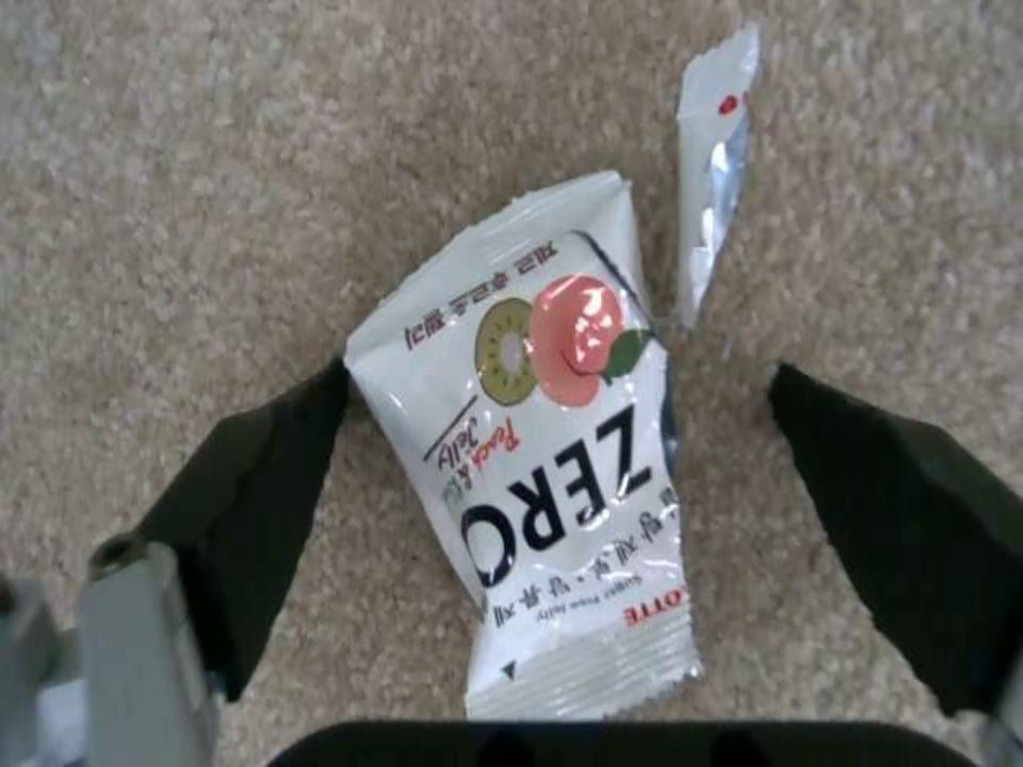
Query: Not the length, the width: how wide is the torn strip? Answer in cm. Format: JSON
Result: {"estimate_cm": 1.3}
Query: What distance is the torn strip from the camera at? Answer in cm. Format: JSON
Result: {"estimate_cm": 10.7}
